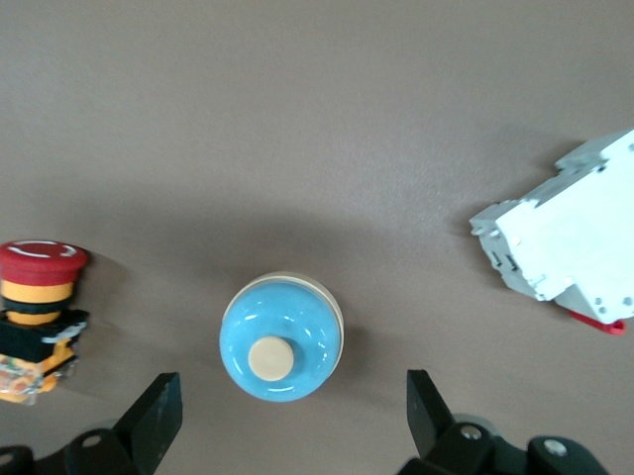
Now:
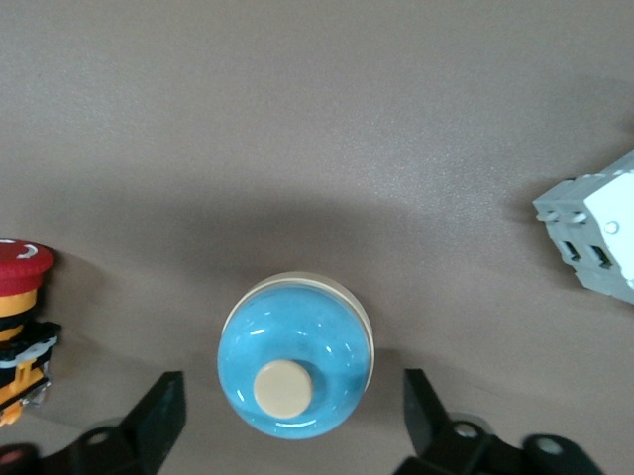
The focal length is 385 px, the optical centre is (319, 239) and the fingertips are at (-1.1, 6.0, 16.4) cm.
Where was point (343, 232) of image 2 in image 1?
[321, 240]
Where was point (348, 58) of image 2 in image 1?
[327, 104]
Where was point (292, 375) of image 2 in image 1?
[278, 348]
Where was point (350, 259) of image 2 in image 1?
[326, 262]
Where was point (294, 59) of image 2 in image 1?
[285, 103]
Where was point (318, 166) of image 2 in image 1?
[302, 188]
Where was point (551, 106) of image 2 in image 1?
[483, 146]
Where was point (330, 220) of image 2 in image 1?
[311, 231]
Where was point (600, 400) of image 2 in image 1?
[521, 377]
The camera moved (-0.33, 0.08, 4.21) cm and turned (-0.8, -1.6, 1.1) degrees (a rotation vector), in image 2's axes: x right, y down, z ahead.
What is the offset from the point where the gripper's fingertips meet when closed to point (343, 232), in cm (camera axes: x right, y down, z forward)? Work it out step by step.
Match in image 1: (321, 240)
Lens distortion: small
With the camera's turn undone = (321, 240) rotated by (0.8, 1.6, -1.1) degrees = (332, 234)
Shift in x = 332 - 343 = -11 px
Pixels from centre = 332 - 319 = 13 px
Depth = (focal length * move right - pixels from centre * move ahead) / shift = (385 * (-0.33) - 13 * 4.21) / (-11) = (-127.05 - 54.73) / (-11) = -181.78 / (-11) = 16.5 cm
Right of the camera = (x - centre x) * depth / focal length = (343 - 319) * 16.5 / 385 = 1.0 cm
Down from the camera = (y - centre y) * depth / focal length = (232 - 239) * 16.5 / 385 = -0.3 cm
From the fingertips = (right, down, depth) - fingertips = (1.0, -0.3, 16.5) - (-1.1, 6.0, 16.4) = (2.1, -6.3, 0.1) cm
Between the fingers? no
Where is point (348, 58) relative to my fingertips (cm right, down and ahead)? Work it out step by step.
Match in image 1: (327, 104)
Lens distortion: small
With the camera's turn undone = (327, 104) rotated by (0.8, 1.6, -1.1) degrees = (335, 98)
Shift in y = 98 - 58 = 40 px
Pixels from centre = 98 - 239 = -141 px
Depth = (focal length * move down - pixels from centre * move ahead) / shift = (385 * 0.08 - (-141) * 4.21) / 40 = (30.8 - (-593.61)) / 40 = 624.41 / 40 = 15.6 cm
Right of the camera = (x - centre x) * depth / focal length = (348 - 319) * 15.6 / 385 = 1.2 cm
Down from the camera = (y - centre y) * depth / focal length = (58 - 239) * 15.6 / 385 = -7.3 cm
From the fingertips = (right, down, depth) - fingertips = (1.2, -7.3, 15.6) - (-1.1, 6.0, 16.4) = (2.3, -13.3, -0.8) cm
Between the fingers? no
